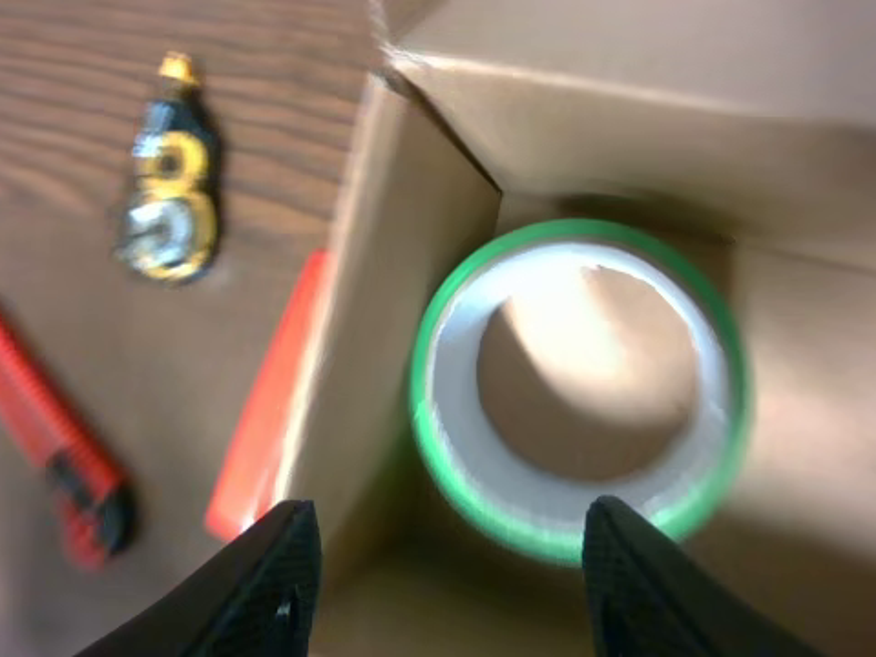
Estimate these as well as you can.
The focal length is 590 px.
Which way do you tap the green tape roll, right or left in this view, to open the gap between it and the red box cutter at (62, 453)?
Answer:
right
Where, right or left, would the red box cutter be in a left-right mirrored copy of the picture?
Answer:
right
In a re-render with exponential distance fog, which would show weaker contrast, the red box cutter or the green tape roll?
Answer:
the red box cutter
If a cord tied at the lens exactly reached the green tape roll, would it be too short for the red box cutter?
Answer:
yes
